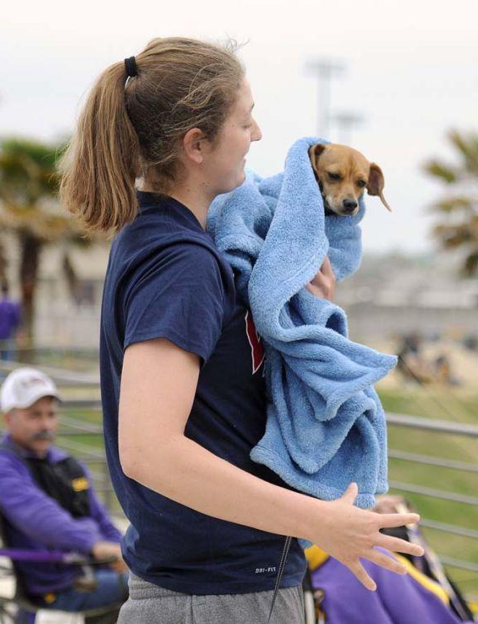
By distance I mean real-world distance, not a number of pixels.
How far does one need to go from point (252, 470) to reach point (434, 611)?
51.9 inches

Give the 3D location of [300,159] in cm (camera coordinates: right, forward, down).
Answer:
(10, 153, -25)

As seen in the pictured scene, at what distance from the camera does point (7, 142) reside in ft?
57.1

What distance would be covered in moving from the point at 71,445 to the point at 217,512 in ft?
17.4

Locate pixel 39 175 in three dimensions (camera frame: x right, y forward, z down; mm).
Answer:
(-3726, 17312, -2549)

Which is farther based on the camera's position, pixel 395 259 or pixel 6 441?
pixel 395 259

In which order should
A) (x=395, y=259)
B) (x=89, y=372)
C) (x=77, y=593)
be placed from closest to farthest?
1. (x=77, y=593)
2. (x=89, y=372)
3. (x=395, y=259)

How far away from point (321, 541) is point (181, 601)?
0.91 feet

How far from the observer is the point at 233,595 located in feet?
4.40

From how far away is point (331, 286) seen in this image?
1.47 m

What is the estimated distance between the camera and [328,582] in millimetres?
2374

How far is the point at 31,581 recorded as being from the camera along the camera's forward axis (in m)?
3.08

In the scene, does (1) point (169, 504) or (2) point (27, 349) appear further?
(2) point (27, 349)

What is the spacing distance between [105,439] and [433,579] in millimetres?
1647

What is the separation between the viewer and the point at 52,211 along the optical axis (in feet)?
60.2

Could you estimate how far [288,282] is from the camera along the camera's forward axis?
53.6 inches

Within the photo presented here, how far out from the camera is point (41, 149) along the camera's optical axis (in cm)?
1734

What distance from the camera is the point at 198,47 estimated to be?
134cm

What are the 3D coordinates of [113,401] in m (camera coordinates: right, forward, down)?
(-0.19, 1.42, 0.14)

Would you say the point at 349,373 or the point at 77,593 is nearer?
the point at 349,373

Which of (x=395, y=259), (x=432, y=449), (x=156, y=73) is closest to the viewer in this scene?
(x=156, y=73)

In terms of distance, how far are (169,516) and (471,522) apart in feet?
51.2

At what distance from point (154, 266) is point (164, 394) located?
18cm
